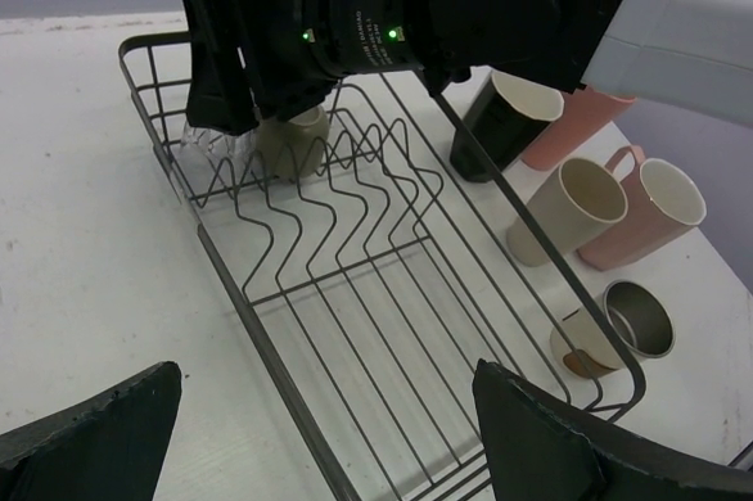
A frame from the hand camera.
### Which direction should the gripper move sideways to line up with the beige cup near <571, 221>?
right

### Tell me: which way should the gripper move sideways to line up with the black mug near <509, 114>, left or right?
right

### Which way in the image, up or down, should the robot move the beige cup near <571, 221> to put it at the black mug near <509, 114>?
up

### Moving forward 200 mm, would the gripper's fingertips go farther than the beige cup near <571, 221>?
no

